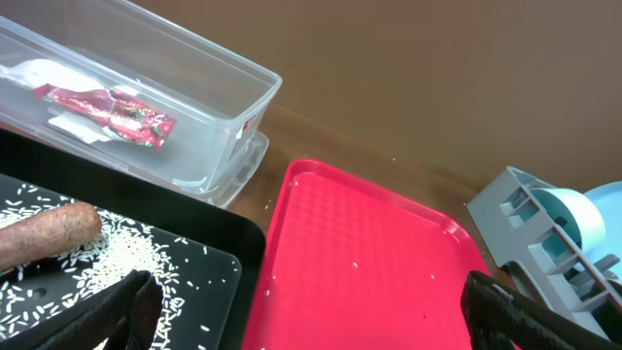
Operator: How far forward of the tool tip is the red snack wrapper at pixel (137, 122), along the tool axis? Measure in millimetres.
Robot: The approach-axis offset between the TCP and the red snack wrapper at pixel (137, 122) is 214 mm.
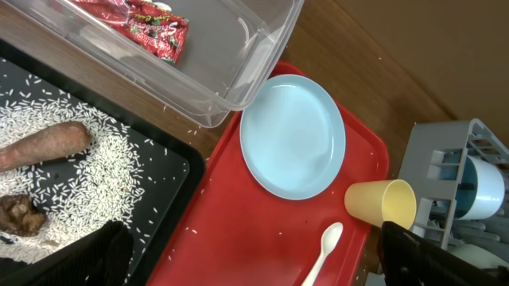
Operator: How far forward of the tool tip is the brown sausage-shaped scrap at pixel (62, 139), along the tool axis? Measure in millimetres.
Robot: The approach-axis offset between the TCP and the brown sausage-shaped scrap at pixel (62, 139) is 152 mm.
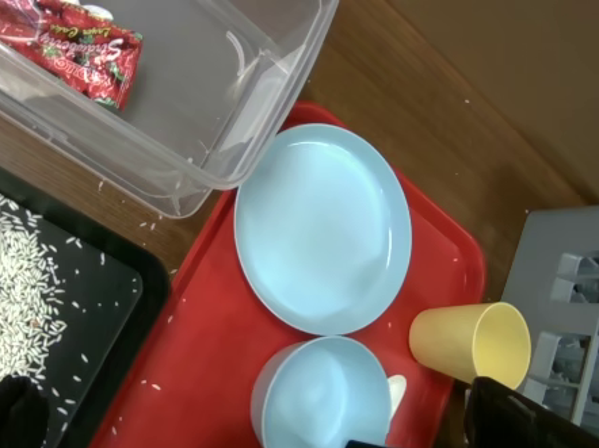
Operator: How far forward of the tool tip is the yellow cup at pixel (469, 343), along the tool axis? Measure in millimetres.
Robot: The approach-axis offset between the TCP and the yellow cup at pixel (469, 343) is 216 mm.
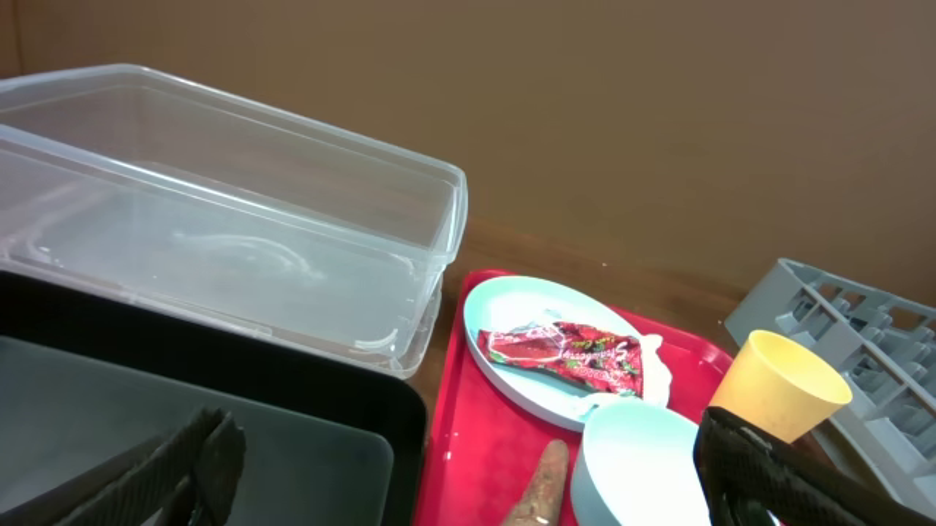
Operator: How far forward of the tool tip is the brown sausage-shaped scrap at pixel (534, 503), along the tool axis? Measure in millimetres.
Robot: The approach-axis offset between the TCP and the brown sausage-shaped scrap at pixel (534, 503) is 103 mm.
